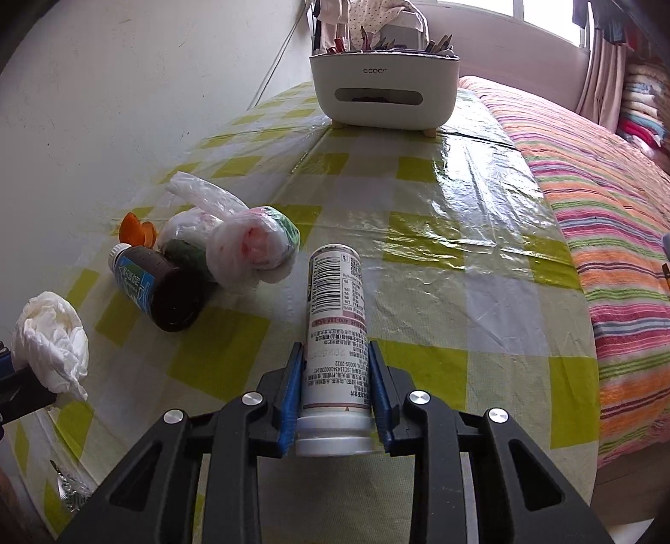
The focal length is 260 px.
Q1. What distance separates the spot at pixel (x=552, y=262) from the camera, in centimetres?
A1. Approximately 15.7 cm.

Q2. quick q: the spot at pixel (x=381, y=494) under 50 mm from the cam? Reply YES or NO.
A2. NO

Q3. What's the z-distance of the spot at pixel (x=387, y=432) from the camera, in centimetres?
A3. Depth: 6.7 cm.

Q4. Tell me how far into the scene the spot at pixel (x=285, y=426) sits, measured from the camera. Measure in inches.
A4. Looks like 2.7 in.

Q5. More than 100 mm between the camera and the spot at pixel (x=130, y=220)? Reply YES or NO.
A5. YES

